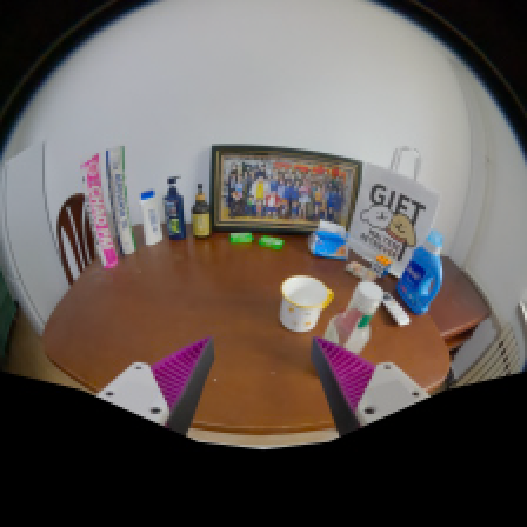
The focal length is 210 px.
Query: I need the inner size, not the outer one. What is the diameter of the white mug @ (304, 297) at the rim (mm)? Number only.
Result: 87
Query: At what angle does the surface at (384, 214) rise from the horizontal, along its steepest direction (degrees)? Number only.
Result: 88
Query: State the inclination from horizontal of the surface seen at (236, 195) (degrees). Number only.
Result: 79
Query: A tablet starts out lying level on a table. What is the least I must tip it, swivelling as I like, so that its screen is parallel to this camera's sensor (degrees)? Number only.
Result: 56
